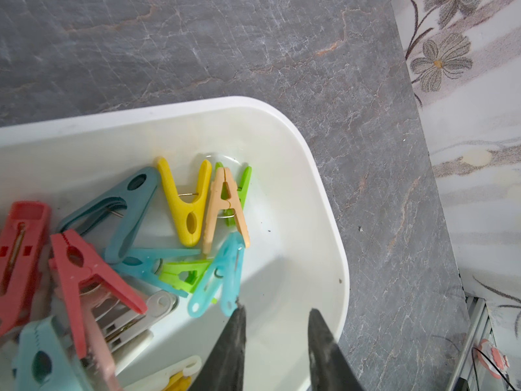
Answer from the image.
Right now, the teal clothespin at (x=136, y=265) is 3.4 in from the gripper tips.
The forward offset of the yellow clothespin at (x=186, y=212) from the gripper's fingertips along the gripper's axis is 2.5 in.
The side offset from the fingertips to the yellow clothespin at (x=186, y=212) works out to 2.3 in left.
